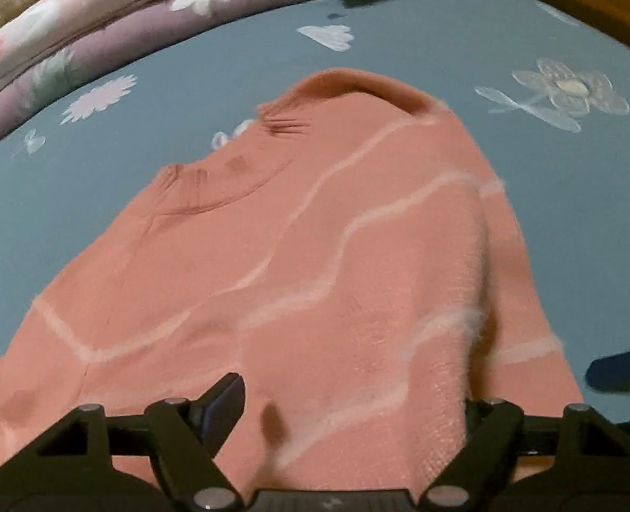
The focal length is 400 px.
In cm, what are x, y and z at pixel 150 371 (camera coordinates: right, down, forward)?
(-10.9, 7.3, 23.6)

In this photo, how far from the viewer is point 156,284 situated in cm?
28.4

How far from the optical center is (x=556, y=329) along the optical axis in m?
0.222

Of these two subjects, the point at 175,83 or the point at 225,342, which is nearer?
the point at 225,342

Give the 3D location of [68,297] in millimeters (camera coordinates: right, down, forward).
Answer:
(-211, 31, 291)

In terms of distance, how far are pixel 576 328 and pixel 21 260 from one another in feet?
1.679

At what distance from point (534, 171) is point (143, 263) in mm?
346

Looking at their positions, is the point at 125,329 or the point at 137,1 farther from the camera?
the point at 137,1

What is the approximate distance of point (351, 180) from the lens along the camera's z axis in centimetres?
25.6

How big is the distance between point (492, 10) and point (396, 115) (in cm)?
54.5

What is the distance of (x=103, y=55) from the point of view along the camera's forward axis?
2.052 ft

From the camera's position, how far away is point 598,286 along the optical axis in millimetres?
236

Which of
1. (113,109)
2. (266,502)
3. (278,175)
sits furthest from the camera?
(113,109)

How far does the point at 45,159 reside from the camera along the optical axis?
476 mm

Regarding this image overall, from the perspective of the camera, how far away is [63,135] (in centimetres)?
51.2

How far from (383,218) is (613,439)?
16.9 centimetres

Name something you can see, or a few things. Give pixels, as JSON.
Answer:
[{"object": "salmon striped sweater", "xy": [315, 270]}]

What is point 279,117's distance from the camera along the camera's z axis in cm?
36.9
